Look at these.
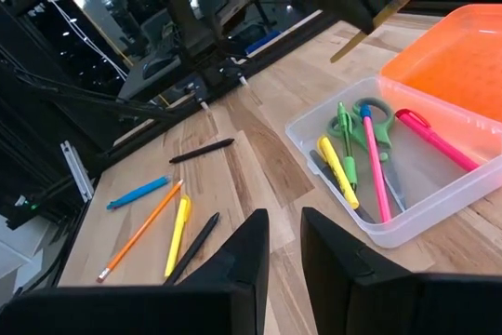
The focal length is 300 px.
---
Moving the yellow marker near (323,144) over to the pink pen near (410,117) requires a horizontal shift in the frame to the right.
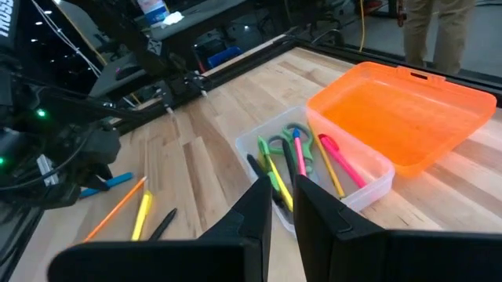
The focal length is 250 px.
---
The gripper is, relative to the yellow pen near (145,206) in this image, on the right.
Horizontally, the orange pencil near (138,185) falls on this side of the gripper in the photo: left
